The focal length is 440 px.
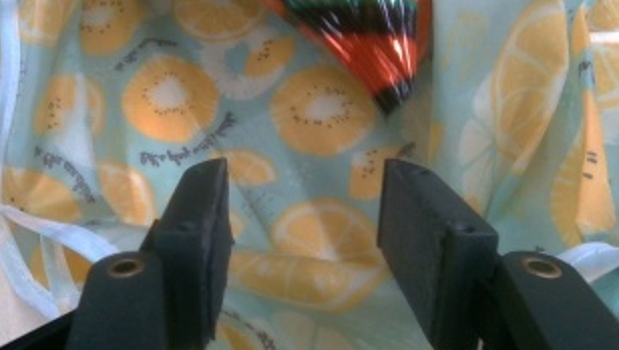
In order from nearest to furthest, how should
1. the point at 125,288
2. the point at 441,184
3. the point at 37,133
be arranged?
the point at 125,288, the point at 441,184, the point at 37,133

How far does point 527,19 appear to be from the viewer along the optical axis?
15.0cm

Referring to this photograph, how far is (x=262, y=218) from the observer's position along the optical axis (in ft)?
0.593

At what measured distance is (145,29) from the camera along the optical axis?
20.6cm

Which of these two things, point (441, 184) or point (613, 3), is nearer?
point (441, 184)

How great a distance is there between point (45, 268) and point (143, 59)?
104mm

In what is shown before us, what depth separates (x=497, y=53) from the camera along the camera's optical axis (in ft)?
0.487

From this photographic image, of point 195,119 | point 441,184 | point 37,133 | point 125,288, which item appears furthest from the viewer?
point 195,119

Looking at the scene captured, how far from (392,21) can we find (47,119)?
5.48 inches

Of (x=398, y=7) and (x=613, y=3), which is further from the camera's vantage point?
(x=613, y=3)

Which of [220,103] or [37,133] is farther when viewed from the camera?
[220,103]

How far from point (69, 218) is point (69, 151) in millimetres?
28

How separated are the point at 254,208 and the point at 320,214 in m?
0.028

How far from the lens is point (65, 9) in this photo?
0.575 ft

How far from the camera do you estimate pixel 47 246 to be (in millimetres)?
153

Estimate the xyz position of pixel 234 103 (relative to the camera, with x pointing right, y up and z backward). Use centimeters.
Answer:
(-3.5, 3.3, -19.9)

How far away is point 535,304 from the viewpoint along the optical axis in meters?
0.062

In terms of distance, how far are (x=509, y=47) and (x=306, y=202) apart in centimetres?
9.3

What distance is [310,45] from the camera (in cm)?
21.5

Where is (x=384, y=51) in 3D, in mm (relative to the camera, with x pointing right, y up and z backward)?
(28, 46, -166)

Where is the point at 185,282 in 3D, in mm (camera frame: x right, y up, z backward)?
(-20, -18, -71)

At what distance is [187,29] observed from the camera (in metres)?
0.211

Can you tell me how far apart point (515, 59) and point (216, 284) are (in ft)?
0.406
